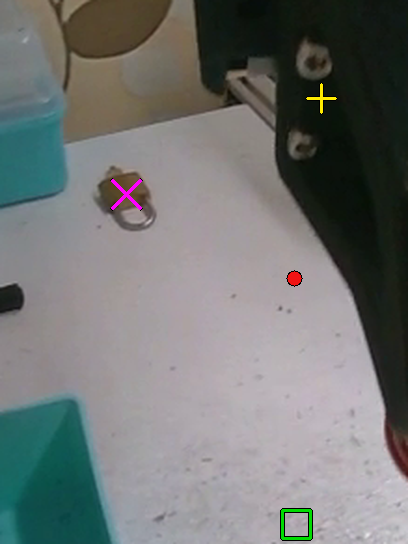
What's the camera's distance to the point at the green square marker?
Roughly 14.5 inches
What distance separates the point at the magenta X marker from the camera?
Roughly 24.2 inches
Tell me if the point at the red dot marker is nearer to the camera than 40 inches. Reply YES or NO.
YES
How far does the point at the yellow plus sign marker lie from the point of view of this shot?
Roughly 5.1 inches
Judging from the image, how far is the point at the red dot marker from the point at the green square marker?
Roughly 8.1 inches
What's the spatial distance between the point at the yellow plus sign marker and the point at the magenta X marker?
Roughly 19.4 inches
